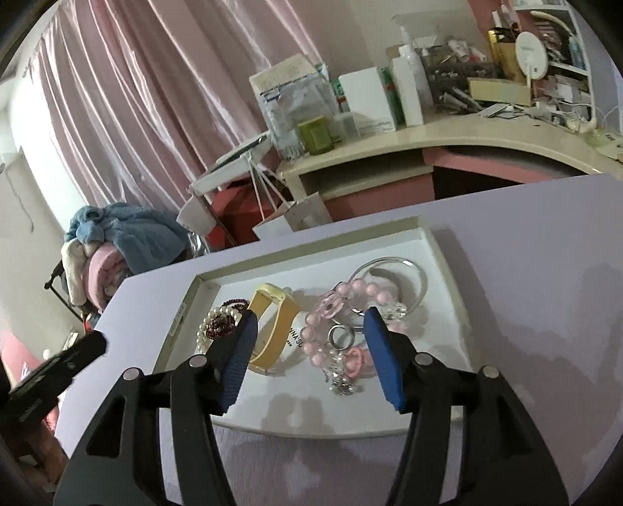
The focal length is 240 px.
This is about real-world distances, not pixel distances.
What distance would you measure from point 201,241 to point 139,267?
337 millimetres

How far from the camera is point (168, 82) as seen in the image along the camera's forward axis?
0.681 metres

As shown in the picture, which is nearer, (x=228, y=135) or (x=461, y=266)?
(x=461, y=266)

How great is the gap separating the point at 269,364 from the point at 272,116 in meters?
0.575

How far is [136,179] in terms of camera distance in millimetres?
1012

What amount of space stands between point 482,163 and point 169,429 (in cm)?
72.0

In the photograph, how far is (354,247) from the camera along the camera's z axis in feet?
0.839

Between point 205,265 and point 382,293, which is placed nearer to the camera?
point 382,293

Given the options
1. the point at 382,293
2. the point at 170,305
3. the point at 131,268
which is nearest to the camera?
the point at 382,293

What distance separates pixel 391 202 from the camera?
0.635 m

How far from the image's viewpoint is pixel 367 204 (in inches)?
25.43

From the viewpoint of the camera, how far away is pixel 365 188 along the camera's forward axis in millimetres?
613

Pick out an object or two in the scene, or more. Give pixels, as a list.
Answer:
- silver ring [341,337]
- pink bead bracelet [317,342]

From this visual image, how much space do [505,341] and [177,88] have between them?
3.944 feet

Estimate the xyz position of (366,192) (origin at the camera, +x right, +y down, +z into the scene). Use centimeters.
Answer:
(14.9, -16.4, 62.0)

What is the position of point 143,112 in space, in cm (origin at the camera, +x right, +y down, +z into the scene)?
(-73.9, -62.1, 72.8)

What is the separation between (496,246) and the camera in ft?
0.613

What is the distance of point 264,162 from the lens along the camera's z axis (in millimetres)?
597
